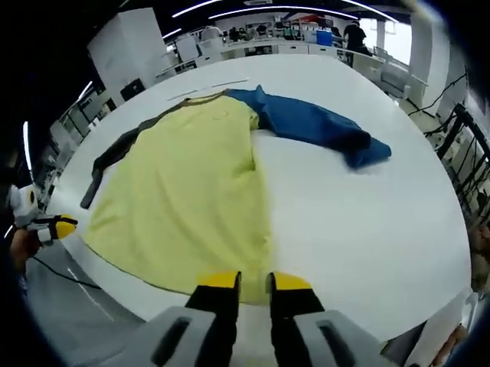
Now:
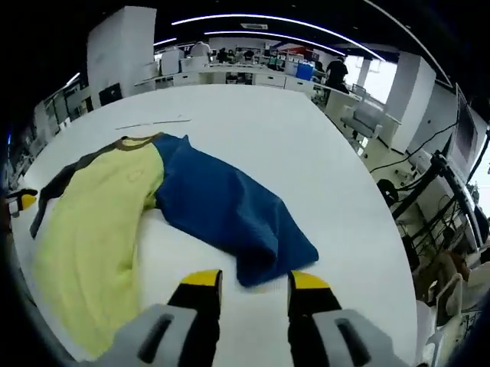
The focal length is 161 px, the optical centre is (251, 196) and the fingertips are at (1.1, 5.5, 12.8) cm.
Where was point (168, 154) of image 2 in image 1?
[246, 98]
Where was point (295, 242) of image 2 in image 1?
[374, 141]
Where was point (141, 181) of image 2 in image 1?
[232, 115]
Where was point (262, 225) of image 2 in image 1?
[352, 126]
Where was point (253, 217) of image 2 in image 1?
[343, 124]
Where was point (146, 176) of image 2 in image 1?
[236, 112]
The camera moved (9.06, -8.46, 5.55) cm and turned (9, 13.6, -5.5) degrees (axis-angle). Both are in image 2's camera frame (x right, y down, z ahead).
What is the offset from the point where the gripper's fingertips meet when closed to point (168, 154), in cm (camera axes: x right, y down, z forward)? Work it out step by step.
In image 1: (246, 98)
Lens distortion: too large to triangulate
Depth ≈ 26.1 cm
Right of the camera ≈ -15.5 cm
Down from the camera ≈ -7.9 cm
Offset = (right, down, depth) − fingertips = (-15.5, -7.9, 26.1) − (1.1, 5.5, 12.8) = (-16.6, -13.4, 13.3) cm
Between the fingers? no
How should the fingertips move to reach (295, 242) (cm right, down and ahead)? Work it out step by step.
In image 1: (374, 141)
Lens distortion: too large to triangulate
Depth ≈ 16.9 cm
Right of the camera ≈ 4.9 cm
Down from the camera ≈ 5.1 cm
Offset = (right, down, depth) − fingertips = (4.9, 5.1, 16.9) − (1.1, 5.5, 12.8) = (3.8, -0.4, 4.1) cm
Between the fingers? no
